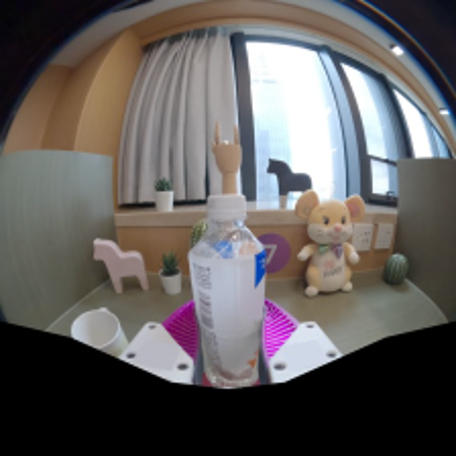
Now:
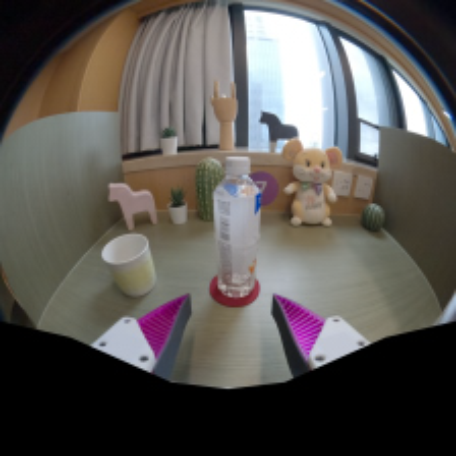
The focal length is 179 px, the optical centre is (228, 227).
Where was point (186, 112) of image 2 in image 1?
[187, 162]
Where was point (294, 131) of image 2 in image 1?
[307, 181]
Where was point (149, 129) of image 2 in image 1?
[148, 178]
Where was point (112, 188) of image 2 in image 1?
[98, 245]
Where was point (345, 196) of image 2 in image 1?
[365, 251]
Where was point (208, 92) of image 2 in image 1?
[210, 137]
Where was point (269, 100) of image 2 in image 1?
[278, 148]
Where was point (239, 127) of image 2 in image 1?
[245, 179]
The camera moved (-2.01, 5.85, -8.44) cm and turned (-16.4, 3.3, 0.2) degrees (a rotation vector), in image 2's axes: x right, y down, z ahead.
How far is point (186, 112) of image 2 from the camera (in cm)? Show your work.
Match in image 1: (187, 162)
Lens distortion: too large to triangulate
Depth by eye ≈ 69.5 cm
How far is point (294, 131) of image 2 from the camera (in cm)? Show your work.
Match in image 1: (307, 181)
Lens distortion: too large to triangulate
Depth by eye ≈ 51.6 cm
